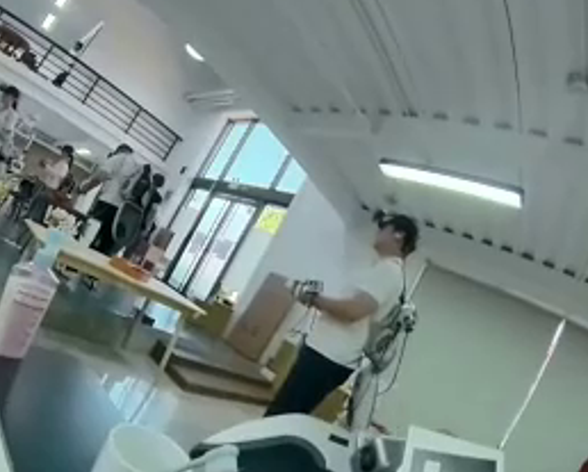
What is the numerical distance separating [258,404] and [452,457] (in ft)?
10.999

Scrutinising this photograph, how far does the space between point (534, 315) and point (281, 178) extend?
357.6 centimetres

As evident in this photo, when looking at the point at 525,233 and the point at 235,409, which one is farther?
the point at 525,233

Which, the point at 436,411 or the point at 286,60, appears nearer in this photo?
the point at 286,60

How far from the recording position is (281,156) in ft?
17.159

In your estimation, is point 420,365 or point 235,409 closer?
point 235,409

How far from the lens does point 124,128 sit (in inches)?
210.61

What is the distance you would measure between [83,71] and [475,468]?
249.55 inches

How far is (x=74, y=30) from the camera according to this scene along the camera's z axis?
446.5 centimetres

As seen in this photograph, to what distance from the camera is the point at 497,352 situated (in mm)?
3229

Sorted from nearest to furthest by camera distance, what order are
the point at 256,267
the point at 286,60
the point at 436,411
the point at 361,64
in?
the point at 361,64 → the point at 286,60 → the point at 436,411 → the point at 256,267

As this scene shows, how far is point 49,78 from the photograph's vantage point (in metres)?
4.527

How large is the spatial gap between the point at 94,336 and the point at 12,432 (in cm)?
259.3

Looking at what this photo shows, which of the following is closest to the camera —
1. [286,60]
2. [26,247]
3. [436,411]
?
[26,247]

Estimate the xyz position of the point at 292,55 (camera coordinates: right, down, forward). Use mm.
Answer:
(29, -1394, 2669)

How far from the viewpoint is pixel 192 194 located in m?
5.654

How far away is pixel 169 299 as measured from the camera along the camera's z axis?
2144 millimetres

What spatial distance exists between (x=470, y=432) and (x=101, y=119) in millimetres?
6548

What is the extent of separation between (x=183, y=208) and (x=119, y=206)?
3.318 m

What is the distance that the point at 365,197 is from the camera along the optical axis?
14.136 ft

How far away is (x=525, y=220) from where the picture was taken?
289.2 cm

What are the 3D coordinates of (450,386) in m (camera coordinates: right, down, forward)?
(1.664, 1.452, 3.275)

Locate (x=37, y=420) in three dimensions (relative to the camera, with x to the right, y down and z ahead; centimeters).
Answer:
(-28.0, 19.4, 27.2)
